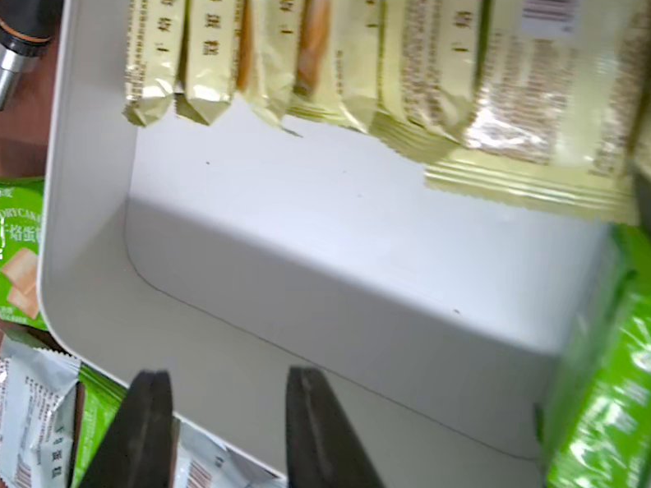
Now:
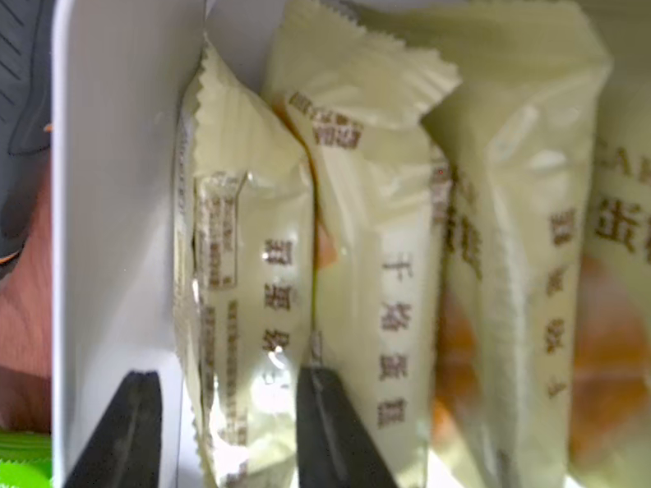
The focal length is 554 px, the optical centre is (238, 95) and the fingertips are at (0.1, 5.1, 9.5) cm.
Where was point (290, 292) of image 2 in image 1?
out of view
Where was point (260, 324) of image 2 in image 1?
[158, 13]
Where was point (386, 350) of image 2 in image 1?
[210, 11]
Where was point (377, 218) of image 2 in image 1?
out of view
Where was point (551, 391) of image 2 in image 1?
[283, 31]
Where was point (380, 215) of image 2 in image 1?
out of view
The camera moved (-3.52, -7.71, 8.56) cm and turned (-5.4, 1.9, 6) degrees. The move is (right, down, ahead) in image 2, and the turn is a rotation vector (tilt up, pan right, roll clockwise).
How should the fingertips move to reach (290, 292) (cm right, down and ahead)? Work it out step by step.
Same point in image 1: out of view, so can't triangulate
Depth ≈ 9.3 cm
Right of the camera ≈ 0.9 cm
Down from the camera ≈ 3.1 cm
Offset = (right, down, depth) − fingertips = (0.9, 3.1, 9.3) − (0.1, 5.1, 9.5) = (0.8, -2.0, -0.2) cm
Is that point where the fingertips would close? no
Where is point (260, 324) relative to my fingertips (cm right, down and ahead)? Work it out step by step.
Same point in image 1: (158, 13)
Lens distortion: small
Without the rotation = (158, 13) rotated by (5.4, -1.9, -6) degrees = (126, -32)
Parallax in y = -32 − 324 = -356 px
Pixels from centre = -32 − 95 = -127 px
Depth = (focal length × move down − pixels from centre × move ahead) ÷ parallax = (554 × (-7.71) − (-127) × 8.56) ÷ (-356) = (-4271.34 − (-1087.12)) ÷ (-356) = -3184.22 ÷ (-356) = 8.9 cm
Right of the camera ≈ 0.4 cm
Down from the camera ≈ 3.5 cm
Offset = (right, down, depth) − fingertips = (0.4, 3.5, 8.9) − (0.1, 5.1, 9.5) = (0.3, -1.6, -0.6) cm
Is that point where the fingertips would close? maybe
